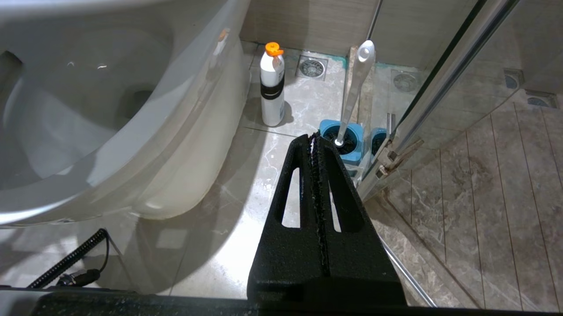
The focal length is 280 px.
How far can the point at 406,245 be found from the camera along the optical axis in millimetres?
633

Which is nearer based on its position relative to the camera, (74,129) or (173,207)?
(74,129)

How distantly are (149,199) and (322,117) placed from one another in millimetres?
528

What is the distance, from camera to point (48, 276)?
63.3 centimetres

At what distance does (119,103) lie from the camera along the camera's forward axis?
0.60 metres

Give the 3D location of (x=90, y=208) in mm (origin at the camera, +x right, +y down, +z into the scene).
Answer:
(-241, 63, 365)

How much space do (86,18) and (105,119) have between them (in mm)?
189

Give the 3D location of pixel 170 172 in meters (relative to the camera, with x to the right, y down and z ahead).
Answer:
(-0.191, 0.023, 0.509)

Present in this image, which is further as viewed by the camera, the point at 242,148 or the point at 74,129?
the point at 242,148

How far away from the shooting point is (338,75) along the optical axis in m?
0.93

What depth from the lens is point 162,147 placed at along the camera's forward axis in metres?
0.40

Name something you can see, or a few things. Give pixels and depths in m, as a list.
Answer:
- brush handle (354,87): 0.466 m
- orange cap (272,48): 0.608 m

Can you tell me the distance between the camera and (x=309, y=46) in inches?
37.65

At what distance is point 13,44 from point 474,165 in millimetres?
1042

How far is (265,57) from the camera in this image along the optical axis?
63.0cm

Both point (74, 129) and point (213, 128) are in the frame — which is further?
point (213, 128)

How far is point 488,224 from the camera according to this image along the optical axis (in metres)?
0.69

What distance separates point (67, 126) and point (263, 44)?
0.66 meters
